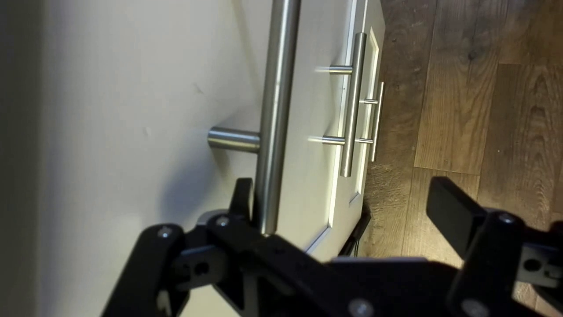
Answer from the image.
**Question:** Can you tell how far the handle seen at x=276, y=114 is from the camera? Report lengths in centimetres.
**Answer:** 12.9 cm.

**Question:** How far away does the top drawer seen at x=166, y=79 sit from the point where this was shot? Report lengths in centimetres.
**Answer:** 11.6 cm.

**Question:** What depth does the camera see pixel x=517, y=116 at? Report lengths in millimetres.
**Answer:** 748 mm.

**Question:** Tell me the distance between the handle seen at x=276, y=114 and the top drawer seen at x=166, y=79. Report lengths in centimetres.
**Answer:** 4.2 cm.

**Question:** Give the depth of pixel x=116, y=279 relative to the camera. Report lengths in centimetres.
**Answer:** 10.7 cm.

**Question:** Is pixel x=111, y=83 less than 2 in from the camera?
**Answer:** No.

